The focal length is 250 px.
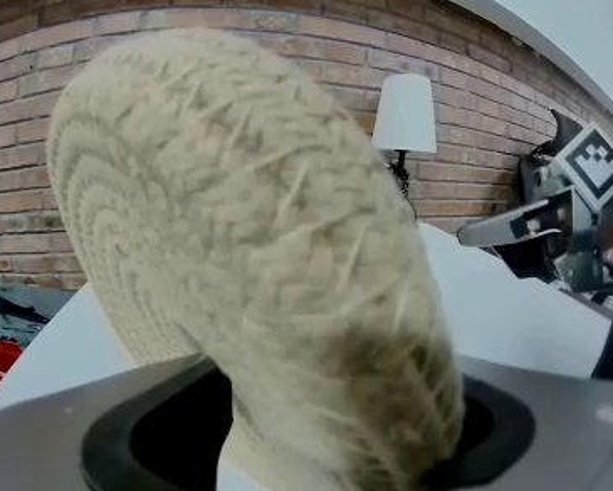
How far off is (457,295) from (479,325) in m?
0.08

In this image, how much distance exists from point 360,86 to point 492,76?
54.1 centimetres

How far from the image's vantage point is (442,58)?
23.41 inches

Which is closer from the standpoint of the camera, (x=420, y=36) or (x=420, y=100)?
(x=420, y=100)

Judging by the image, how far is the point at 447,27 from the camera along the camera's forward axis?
0.56 meters

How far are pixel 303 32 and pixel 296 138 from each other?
2.172 ft

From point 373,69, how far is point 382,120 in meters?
0.18

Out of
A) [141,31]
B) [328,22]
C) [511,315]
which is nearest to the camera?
[511,315]

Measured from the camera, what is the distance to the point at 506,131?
2.454 ft

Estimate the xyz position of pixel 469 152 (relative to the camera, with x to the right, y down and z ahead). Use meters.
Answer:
(0.552, -0.308, 0.736)

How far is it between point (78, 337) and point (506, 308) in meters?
0.61

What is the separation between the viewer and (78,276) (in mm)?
569

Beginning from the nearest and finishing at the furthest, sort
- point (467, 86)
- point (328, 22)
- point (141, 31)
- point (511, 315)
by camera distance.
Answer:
point (511, 315)
point (141, 31)
point (328, 22)
point (467, 86)

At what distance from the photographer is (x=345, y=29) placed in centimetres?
51.3

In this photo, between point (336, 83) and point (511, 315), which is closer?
point (511, 315)

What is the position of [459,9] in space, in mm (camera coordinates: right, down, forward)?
(491, -741, 538)

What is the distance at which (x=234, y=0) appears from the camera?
16.98 inches

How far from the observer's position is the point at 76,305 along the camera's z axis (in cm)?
30.2

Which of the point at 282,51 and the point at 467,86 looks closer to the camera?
the point at 282,51

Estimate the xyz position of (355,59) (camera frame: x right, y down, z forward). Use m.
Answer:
(0.127, -0.476, 0.550)

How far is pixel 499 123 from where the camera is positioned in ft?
2.39

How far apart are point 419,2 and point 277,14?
1.405 ft

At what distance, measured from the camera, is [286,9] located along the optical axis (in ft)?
1.53
